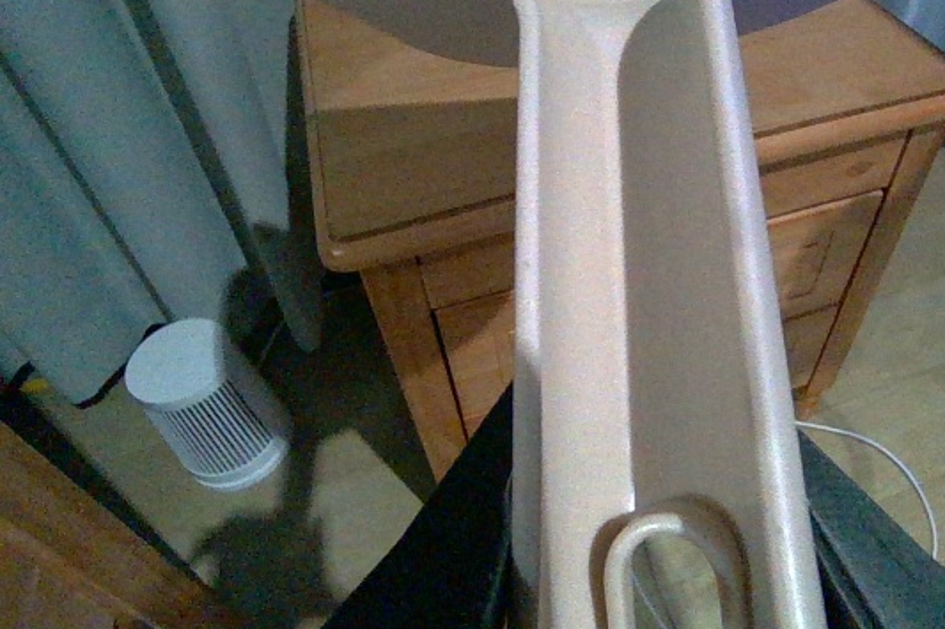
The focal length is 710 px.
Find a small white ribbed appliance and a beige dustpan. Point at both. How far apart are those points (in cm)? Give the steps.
Small white ribbed appliance: at (204, 399), depth ≈ 73.7 cm
Beige dustpan: at (639, 250), depth ≈ 9.8 cm
Offset across the image ≈ 42.3 cm
Depth offset = 73.7 − 9.8 = 63.9 cm
Distance = √(offset across the image² + depth offset²) = √(42.3² + 63.9²) = 76.6 cm
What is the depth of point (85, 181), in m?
0.741
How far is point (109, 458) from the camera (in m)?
0.876
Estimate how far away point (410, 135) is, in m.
0.493
